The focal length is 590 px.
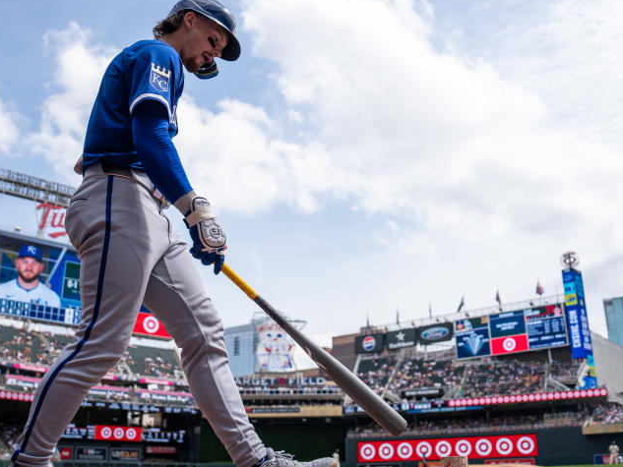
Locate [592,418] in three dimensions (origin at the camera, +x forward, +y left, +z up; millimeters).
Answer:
(32724, -15904, -10458)

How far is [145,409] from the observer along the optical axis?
127 feet

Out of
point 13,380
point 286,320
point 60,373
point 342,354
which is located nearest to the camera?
point 60,373

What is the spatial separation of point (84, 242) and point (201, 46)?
4.52ft

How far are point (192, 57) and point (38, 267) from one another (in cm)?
3824

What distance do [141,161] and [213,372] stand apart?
1.18m

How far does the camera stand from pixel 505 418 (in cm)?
3810

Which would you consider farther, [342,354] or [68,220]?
[342,354]

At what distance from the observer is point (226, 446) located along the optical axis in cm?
331

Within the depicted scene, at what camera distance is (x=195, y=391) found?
3240mm

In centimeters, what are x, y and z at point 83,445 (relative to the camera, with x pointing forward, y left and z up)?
(3583, 1386, -1293)

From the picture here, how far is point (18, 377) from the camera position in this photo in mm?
35031

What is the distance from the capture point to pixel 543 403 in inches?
1457

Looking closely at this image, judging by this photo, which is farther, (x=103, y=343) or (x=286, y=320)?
(x=286, y=320)

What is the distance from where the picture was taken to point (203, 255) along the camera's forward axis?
10.2 ft

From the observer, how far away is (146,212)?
3.15m

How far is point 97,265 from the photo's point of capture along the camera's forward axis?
3005mm

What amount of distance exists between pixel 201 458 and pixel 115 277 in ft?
133

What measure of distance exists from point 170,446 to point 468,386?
69.9 feet

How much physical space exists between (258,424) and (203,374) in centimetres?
3979

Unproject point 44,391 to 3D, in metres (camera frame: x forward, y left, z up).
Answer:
(2.92, 1.31, -0.78)

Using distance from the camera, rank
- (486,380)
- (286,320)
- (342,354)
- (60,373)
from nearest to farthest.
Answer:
(60,373) → (286,320) → (486,380) → (342,354)
